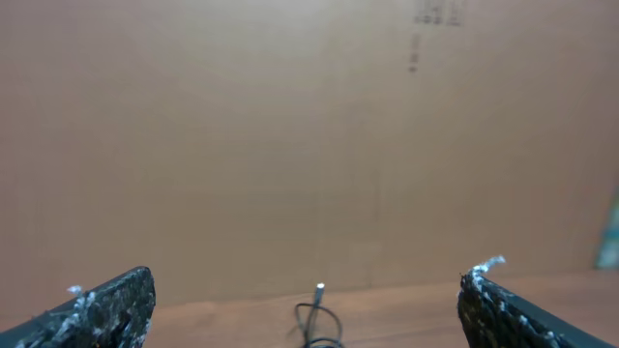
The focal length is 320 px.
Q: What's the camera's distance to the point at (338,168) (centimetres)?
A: roughly 69.1 centimetres
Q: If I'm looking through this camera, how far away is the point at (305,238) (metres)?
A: roughly 0.710 metres
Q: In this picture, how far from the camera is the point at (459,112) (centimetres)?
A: roughly 71.5 centimetres
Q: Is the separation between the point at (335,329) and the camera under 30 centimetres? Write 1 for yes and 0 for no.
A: 0
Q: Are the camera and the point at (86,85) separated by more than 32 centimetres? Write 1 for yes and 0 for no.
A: 1
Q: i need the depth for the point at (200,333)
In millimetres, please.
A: roughly 605 millimetres
